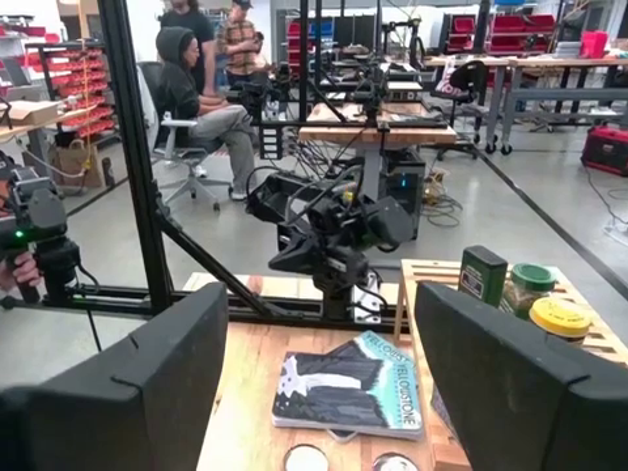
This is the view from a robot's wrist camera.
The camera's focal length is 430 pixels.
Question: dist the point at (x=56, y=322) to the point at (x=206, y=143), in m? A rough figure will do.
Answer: 1.78

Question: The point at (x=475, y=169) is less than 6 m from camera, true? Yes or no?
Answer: Yes

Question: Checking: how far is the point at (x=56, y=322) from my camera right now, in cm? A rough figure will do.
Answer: 203

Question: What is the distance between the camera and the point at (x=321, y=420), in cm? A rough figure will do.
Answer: 62

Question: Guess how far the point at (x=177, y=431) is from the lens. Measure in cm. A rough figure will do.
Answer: 7

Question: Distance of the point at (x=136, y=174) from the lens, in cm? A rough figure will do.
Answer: 74

